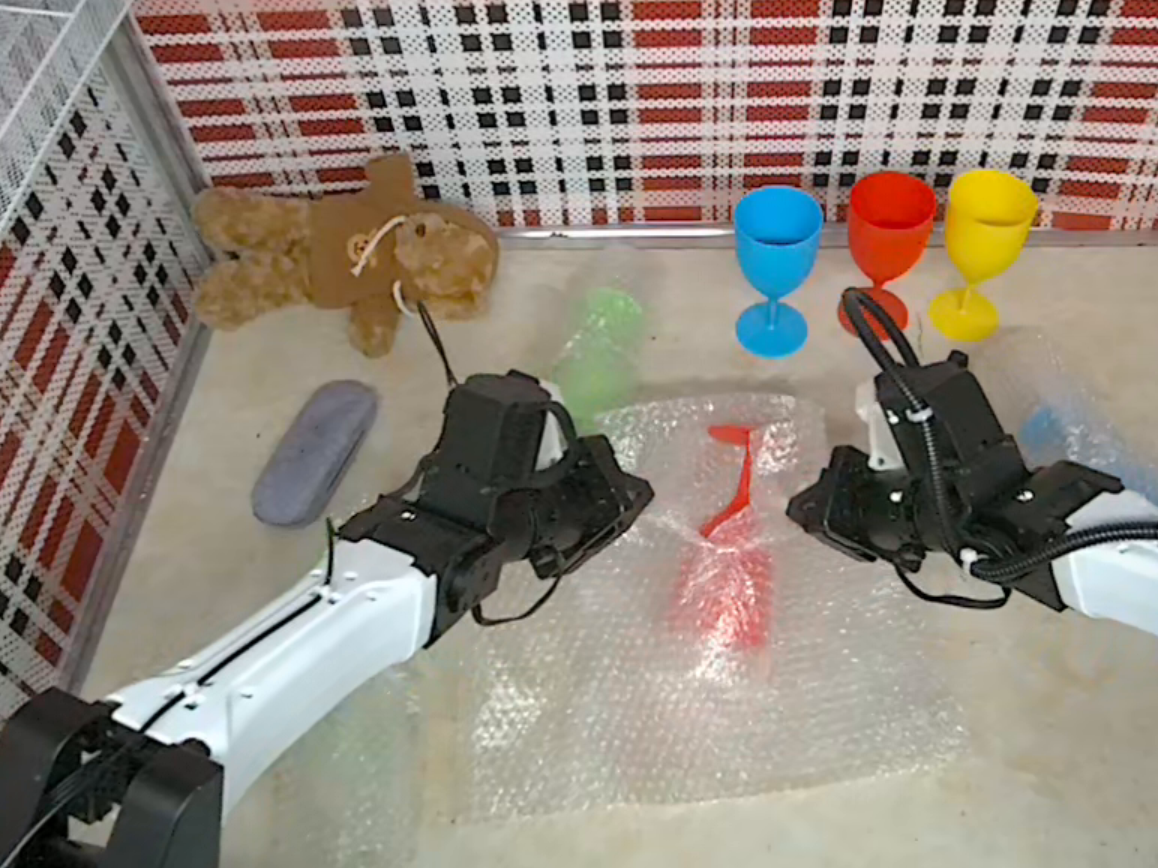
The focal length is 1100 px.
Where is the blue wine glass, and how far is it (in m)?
(771, 329), 1.146 m
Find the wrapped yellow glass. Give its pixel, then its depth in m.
(983, 245), 1.053 m
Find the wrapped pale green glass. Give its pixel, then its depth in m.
(365, 765), 0.787 m
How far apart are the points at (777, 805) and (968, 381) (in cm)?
38.3
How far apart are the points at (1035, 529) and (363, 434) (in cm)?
66.5
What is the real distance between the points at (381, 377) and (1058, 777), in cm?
73.1
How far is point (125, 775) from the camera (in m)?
0.459
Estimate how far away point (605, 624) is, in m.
0.898
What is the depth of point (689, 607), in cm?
82.7
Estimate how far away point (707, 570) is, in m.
0.832
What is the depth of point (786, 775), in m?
0.845
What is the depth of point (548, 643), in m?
0.885
